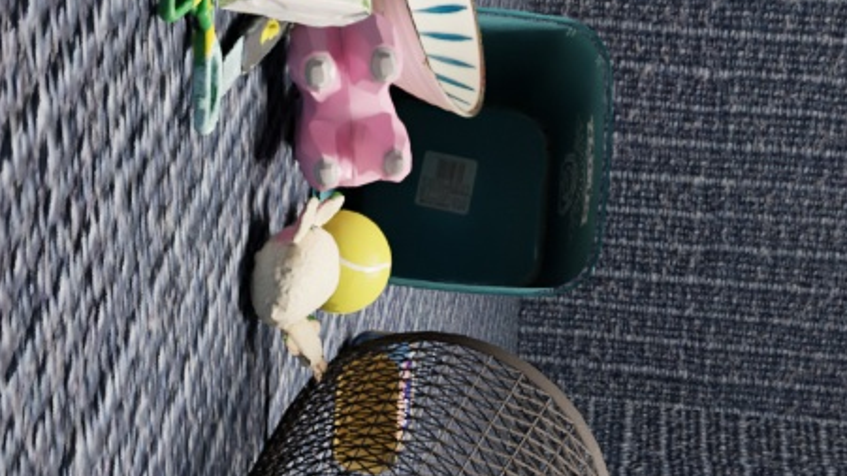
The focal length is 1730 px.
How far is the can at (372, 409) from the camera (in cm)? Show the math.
Edge pixels: (378, 341), (365, 474)
Physical size parallel to the image plane: about 10.4 cm
Size in the image = sqrt((378 - 365)^2 + (474 - 341)^2) = 134 px
Distance = focal length * physical size / size in the image = 1730 * 10.4 / 134 = 134.3 cm
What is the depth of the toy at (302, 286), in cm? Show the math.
Edge pixels: (341, 196), (314, 376)
Physical size parallel to the image plane: about 10.6 cm
Size in the image = sqrt((341 - 314)^2 + (376 - 196)^2) = 182 px
Distance = focal length * physical size / size in the image = 1730 * 10.6 / 182 = 100.8 cm
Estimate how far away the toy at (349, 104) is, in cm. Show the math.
Edge pixels: (340, 27), (359, 186)
Physical size parallel to the image plane: about 9.6 cm
Size in the image = sqrt((359 - 340)^2 + (186 - 27)^2) = 160 px
Distance = focal length * physical size / size in the image = 1730 * 9.6 / 160 = 103.8 cm
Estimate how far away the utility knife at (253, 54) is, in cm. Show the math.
Edge pixels: (283, 24), (229, 82)
Physical size parallel to the image plane: about 4.4 cm
Size in the image = sqrt((283 - 229)^2 + (82 - 24)^2) = 79 px
Distance = focal length * physical size / size in the image = 1730 * 4.4 / 79 = 96.4 cm
